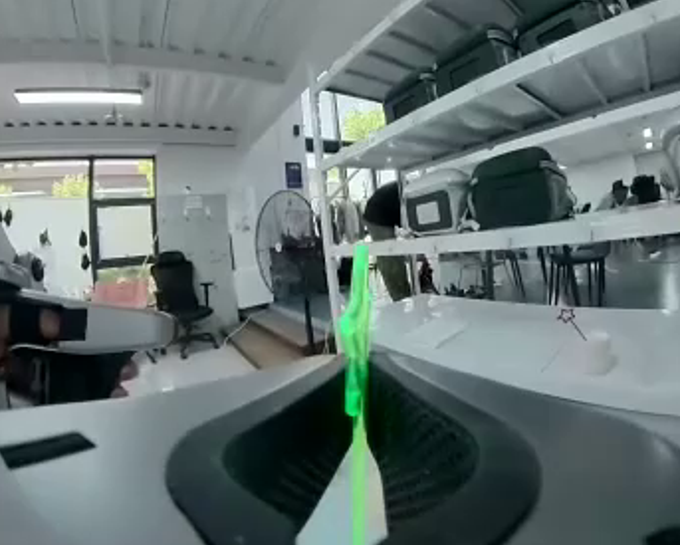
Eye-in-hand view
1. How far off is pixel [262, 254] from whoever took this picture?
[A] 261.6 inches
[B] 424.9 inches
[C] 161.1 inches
C
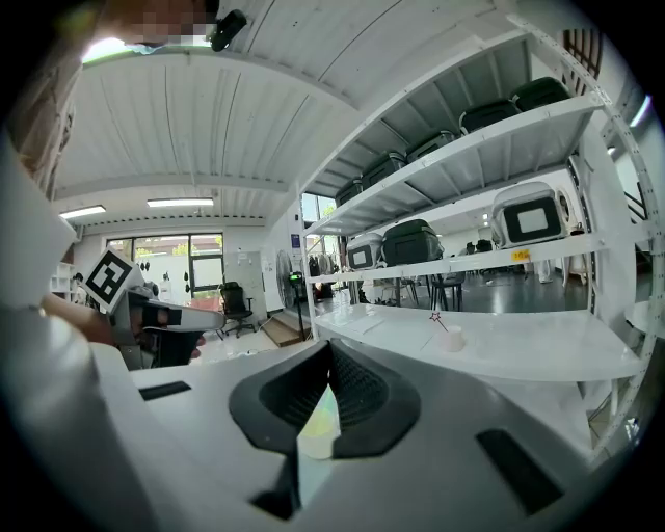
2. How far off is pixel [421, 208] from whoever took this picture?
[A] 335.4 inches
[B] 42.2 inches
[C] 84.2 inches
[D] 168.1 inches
B
